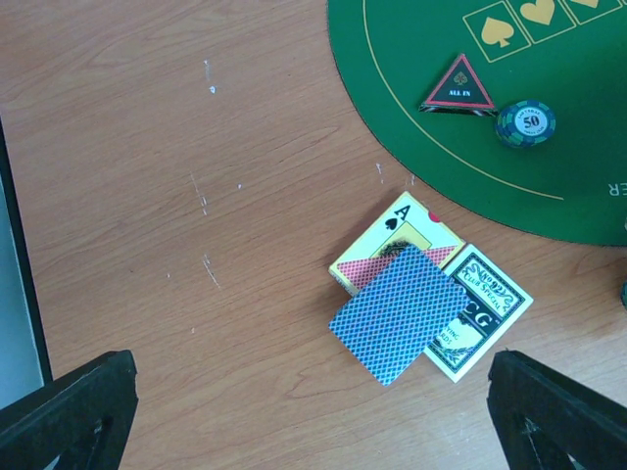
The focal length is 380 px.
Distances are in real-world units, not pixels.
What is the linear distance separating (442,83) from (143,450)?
1.349 ft

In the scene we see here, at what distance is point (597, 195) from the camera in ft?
1.055

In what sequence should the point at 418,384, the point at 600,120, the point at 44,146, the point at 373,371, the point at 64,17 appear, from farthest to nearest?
1. the point at 64,17
2. the point at 44,146
3. the point at 600,120
4. the point at 418,384
5. the point at 373,371

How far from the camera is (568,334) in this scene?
304mm

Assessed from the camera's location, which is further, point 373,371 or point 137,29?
point 137,29

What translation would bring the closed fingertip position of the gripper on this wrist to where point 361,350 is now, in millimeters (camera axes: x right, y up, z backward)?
(38, -49, -188)

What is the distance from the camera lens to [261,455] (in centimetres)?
30.9

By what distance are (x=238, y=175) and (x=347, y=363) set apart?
194mm

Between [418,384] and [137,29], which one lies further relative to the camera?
[137,29]

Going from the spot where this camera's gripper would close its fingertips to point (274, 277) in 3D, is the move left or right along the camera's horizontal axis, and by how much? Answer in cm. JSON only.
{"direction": "left", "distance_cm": 3.1}

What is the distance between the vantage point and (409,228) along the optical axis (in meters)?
0.312

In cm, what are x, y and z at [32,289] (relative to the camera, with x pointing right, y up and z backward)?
(-26.4, -5.0, -36.1)

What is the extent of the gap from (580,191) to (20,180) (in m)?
0.525

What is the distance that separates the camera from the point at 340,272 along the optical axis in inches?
12.33

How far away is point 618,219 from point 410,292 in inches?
7.56

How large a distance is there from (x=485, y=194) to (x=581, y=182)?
81 millimetres

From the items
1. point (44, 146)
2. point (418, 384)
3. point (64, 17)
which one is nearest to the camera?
point (418, 384)

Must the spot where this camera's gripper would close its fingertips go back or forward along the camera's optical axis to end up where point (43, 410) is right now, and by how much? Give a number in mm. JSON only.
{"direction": "back", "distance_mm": 31}

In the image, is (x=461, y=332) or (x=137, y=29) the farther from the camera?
(x=137, y=29)

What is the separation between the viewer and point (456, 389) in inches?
11.98

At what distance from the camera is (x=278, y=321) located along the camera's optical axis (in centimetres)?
32.9

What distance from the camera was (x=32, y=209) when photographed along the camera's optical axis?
14.67 inches

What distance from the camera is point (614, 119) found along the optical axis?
0.333 meters

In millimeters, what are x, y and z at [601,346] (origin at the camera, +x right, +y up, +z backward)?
(231, -87, -300)

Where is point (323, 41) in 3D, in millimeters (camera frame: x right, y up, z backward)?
(14, 193, -377)

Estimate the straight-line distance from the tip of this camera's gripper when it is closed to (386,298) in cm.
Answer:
20.2
